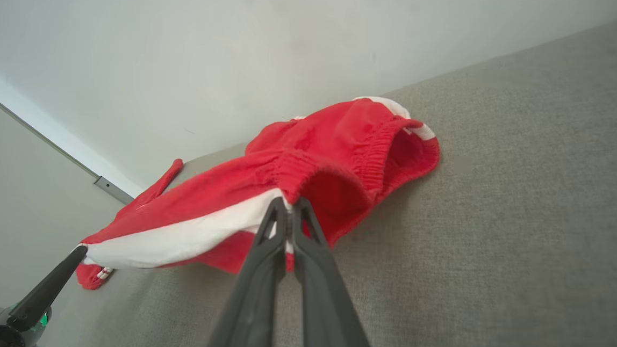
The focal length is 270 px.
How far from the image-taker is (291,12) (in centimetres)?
46.1

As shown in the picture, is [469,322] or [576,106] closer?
[469,322]

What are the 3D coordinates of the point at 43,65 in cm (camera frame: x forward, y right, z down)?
(65.0, -70.7, -28.9)

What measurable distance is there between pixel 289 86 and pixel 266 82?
65mm

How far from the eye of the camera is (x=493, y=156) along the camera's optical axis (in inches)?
5.84

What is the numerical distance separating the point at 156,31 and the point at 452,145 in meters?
0.615

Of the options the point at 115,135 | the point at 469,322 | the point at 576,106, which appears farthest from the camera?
the point at 115,135

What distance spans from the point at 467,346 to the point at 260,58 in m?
0.556

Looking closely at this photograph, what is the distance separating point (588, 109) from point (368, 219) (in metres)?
0.129

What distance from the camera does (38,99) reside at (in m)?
0.755

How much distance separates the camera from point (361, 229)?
0.166 meters

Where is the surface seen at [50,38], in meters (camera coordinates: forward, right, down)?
(0.584, -0.621, -0.326)

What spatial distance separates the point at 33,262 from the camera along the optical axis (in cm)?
82.8

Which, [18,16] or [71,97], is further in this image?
[71,97]

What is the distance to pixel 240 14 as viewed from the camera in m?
0.477

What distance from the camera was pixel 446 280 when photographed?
0.129 meters

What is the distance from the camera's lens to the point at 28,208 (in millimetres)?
854
